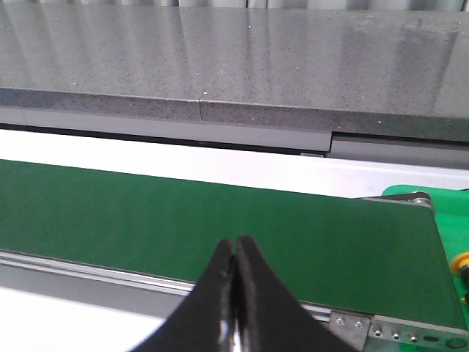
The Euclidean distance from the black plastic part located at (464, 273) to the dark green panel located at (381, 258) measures 110 millimetres.
